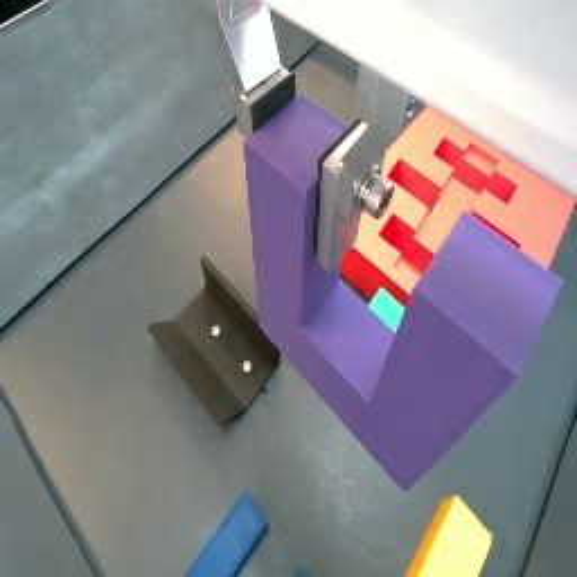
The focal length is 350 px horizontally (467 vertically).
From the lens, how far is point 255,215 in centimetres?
14.5

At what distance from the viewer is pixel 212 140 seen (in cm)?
55.2

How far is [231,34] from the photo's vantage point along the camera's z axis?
0.374 feet

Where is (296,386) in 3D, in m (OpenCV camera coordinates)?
(0.016, 0.083, 0.394)

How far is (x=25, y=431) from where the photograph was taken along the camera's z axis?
37.2 centimetres

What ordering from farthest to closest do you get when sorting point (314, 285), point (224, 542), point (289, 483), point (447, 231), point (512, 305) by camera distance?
point (447, 231), point (289, 483), point (224, 542), point (314, 285), point (512, 305)

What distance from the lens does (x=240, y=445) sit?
36.8 cm

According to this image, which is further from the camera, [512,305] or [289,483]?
[289,483]

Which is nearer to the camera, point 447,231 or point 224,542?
point 224,542

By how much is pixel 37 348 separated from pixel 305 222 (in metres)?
0.419

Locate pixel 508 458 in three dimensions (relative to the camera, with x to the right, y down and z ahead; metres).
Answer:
(0.236, 0.134, 0.364)

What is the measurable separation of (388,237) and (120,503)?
1.248 feet

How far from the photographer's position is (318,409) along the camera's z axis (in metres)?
0.384

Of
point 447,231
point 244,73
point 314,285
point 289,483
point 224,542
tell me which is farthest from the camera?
point 447,231

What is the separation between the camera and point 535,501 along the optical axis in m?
0.348

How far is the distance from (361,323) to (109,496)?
1.018 ft

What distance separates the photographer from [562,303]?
43.7 cm

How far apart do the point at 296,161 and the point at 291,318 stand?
65 millimetres

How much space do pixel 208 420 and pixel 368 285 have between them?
0.714ft

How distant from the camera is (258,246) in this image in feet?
0.515

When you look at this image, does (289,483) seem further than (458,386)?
Yes

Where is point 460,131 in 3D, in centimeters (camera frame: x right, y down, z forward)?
(24.8, -16.3, 48.4)

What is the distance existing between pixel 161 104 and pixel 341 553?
0.482 meters
